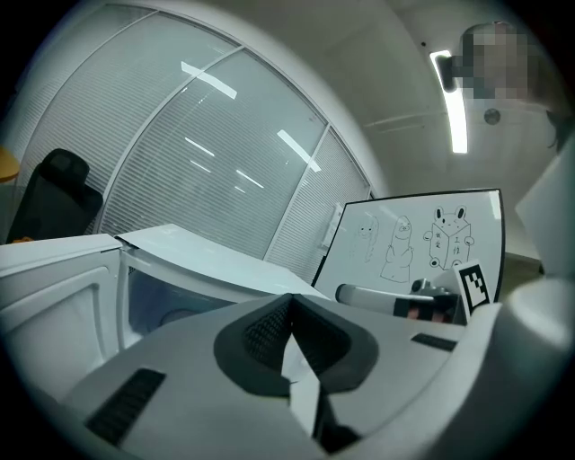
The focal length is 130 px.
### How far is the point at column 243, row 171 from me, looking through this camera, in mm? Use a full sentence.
The point at column 243, row 171 appears at a camera distance of 822 millimetres.

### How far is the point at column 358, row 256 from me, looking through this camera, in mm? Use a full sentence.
The point at column 358, row 256 appears at a camera distance of 868 millimetres.

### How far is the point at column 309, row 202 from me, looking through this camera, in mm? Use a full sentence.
The point at column 309, row 202 appears at a camera distance of 1129 millimetres.

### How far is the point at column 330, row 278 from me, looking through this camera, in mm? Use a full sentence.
The point at column 330, row 278 appears at a camera distance of 957 millimetres.

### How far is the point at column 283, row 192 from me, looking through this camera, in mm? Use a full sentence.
The point at column 283, row 192 appears at a camera distance of 996 millimetres.

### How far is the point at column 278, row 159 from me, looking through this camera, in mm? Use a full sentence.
The point at column 278, row 159 appears at a camera distance of 944 millimetres.

